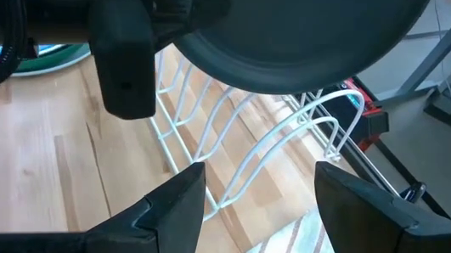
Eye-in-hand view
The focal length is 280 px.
- What advance is still needed to bring the fingertips level with the dark plate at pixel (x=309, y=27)?
- approx. 6.0 inches
- Please check if the fingers are aligned to the dark plate within 1 inch.
- no
